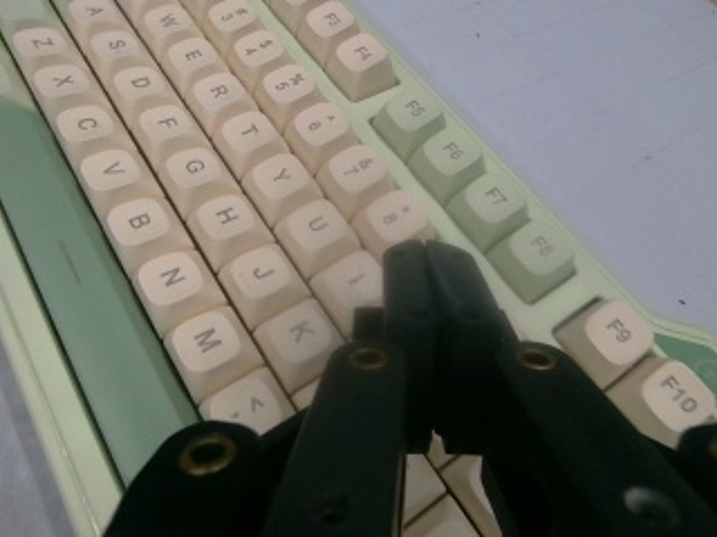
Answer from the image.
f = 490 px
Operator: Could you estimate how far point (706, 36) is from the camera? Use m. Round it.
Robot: 0.27 metres
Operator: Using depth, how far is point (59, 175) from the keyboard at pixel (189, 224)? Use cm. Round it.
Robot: 4 centimetres
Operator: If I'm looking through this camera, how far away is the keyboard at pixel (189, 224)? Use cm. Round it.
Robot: 13 centimetres
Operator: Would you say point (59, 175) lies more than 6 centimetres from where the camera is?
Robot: yes
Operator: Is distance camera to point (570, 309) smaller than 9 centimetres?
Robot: no
